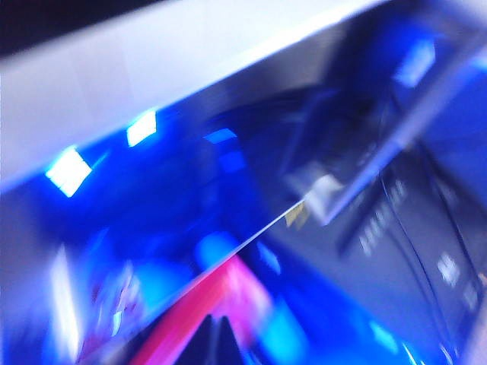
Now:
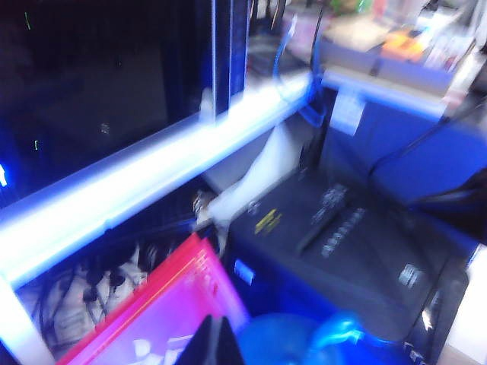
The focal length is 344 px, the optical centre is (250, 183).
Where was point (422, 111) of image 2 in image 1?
out of view
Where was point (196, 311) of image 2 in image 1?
hidden
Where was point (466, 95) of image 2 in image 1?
out of view
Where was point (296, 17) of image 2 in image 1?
out of view
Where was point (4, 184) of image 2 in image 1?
out of view
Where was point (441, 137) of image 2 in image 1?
out of view
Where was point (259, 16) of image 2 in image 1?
out of view
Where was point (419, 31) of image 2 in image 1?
out of view
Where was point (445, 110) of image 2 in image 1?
out of view
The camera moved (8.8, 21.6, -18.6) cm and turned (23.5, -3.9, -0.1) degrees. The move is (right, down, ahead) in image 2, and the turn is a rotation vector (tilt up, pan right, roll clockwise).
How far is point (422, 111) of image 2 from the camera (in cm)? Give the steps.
Same point in image 1: out of view, so can't triangulate
Estimated depth ≈ 70.0 cm
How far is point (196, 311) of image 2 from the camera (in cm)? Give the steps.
Same point in image 1: hidden, so can't triangulate
Estimated depth ≈ 61.5 cm
